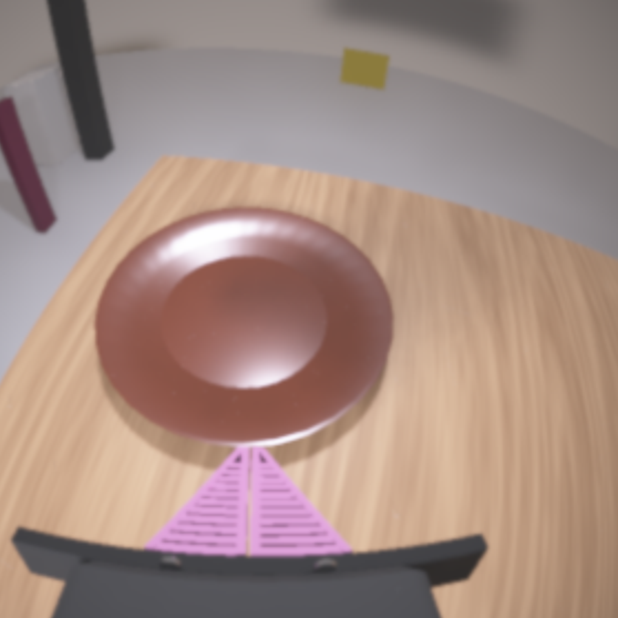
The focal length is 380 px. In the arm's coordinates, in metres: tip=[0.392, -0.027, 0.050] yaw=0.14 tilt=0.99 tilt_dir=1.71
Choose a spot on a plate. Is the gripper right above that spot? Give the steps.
Plate: at (244, 326)
Where the gripper would land if lowered straight down: (252, 506)
Offset right in the picture ≈ -0.007 m
Offset up in the picture ≈ 0.128 m
Picture right, in the arm's axes = (cos(yaw), sin(yaw)) = (cos(0.14), sin(0.14)) = (0.990, 0.140)
Picture up, in the arm's axes = (-sin(yaw), cos(yaw)) = (-0.140, 0.990)
Move = offset right × picture right + offset up × picture up = -0.007 × (0.990, 0.140) + 0.128 × (-0.140, 0.990) = (-0.025, 0.126) m
Target = tip + move = (0.392, -0.027) + (-0.025, 0.126) = (0.367, 0.099) m
Distance to move = √((-0.025)² + 0.126²) = 0.128 m
Lined up (within 0.02 m)? 0.128 ≥ 0.02, so no
